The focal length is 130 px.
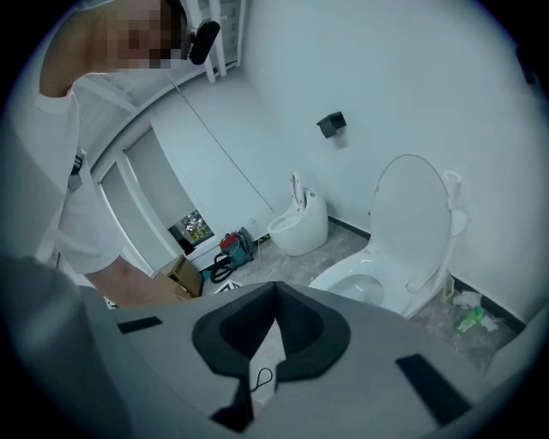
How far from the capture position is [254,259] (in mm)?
1734

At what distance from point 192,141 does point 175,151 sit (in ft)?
0.937

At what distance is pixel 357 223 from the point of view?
1161 millimetres

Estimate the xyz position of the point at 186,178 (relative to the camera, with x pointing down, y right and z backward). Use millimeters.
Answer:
(-541, -1256, -1564)

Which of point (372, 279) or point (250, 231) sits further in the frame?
point (250, 231)

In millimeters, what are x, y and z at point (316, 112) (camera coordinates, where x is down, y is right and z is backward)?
(-840, 328, -845)

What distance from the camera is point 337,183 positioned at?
3.753 feet

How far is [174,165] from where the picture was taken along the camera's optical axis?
1.475m

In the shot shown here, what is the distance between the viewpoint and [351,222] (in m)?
1.256

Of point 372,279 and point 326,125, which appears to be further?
point 326,125

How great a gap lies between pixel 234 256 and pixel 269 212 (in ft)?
2.698

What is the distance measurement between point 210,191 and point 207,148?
0.602 metres

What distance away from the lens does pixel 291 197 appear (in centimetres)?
195.6

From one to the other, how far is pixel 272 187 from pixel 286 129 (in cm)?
80.9

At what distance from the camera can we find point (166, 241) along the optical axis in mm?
1720

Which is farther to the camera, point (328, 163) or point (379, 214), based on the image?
point (328, 163)

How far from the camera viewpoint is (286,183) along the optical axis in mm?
1882

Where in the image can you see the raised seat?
(413, 218)
